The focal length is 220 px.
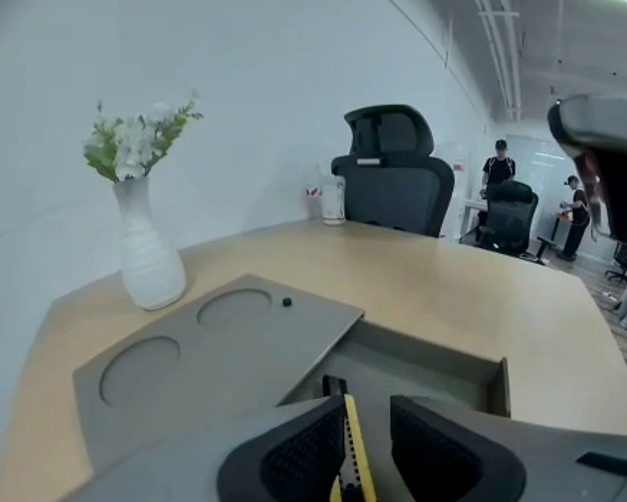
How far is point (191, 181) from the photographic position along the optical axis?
661mm

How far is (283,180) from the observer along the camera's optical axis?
0.873 metres

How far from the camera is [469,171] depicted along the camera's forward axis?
8.639 feet

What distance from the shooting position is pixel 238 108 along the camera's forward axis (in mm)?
688

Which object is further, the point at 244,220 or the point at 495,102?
the point at 495,102

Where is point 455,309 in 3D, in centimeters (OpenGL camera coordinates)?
(19.7, -7.8, -25.2)

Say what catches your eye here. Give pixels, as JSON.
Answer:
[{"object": "utility knife", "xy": [359, 488]}]

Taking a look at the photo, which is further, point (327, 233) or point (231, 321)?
point (327, 233)

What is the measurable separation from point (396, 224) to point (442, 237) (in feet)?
4.116

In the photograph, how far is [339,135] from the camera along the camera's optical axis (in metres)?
0.994

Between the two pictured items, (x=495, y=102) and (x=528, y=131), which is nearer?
(x=528, y=131)

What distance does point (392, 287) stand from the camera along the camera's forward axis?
1.095 feet

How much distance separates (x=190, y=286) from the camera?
0.410 meters

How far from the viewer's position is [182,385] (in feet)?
0.441

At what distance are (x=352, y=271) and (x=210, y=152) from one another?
0.598 metres

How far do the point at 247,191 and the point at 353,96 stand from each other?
714 millimetres

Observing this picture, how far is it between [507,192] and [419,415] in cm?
208.3

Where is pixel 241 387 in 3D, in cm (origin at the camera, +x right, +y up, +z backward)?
(-5.3, -8.9, -13.0)
